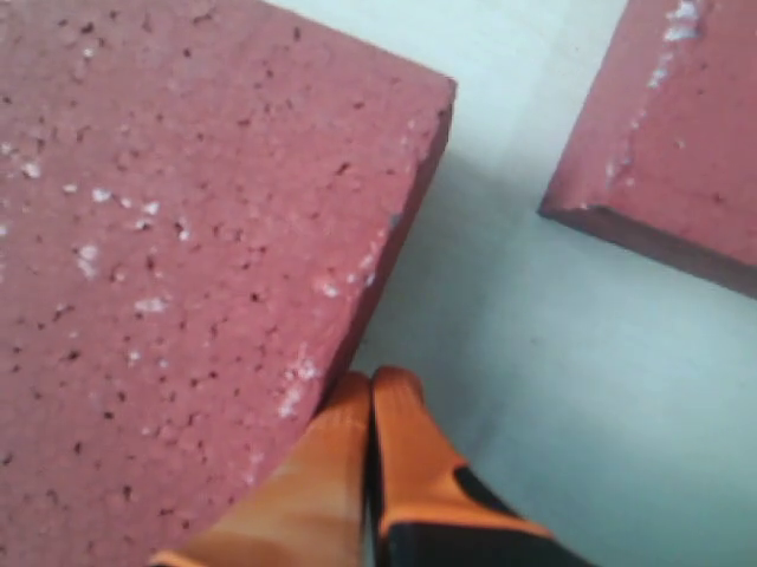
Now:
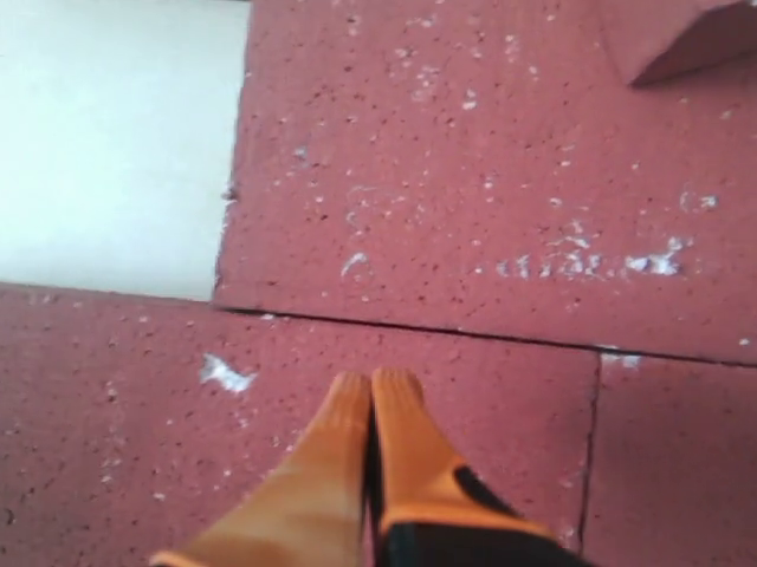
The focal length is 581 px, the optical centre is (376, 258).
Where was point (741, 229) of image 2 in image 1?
out of view
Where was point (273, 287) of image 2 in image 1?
[716, 205]
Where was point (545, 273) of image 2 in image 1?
out of view
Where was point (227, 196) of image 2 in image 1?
[690, 19]
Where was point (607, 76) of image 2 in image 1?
out of view
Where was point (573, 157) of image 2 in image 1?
out of view
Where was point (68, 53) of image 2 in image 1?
out of view
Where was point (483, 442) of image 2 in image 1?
out of view
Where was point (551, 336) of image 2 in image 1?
out of view
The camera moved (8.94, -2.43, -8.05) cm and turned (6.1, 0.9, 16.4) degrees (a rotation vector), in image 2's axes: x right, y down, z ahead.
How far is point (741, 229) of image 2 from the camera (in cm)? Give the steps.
In image 1: out of view, so can't triangulate
Depth by eye ≈ 18.3 cm
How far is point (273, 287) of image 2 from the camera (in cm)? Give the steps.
In image 1: (716, 205)
Lens distortion: small
With the camera's turn undone = (716, 205) rotated by (-6.1, -0.9, -16.4) degrees = (680, 176)
Shift in x = 680 − 273 = 407 px
Pixels from centre = 680 − 376 = 304 px
Depth = (focal length × move right − pixels from centre × move ahead) ÷ shift = (581 × 8.94 − 304 × (-8.05)) ÷ 407 = (5194.14 − (-2447.2)) ÷ 407 = 7641.34 ÷ 407 = 18.8 cm
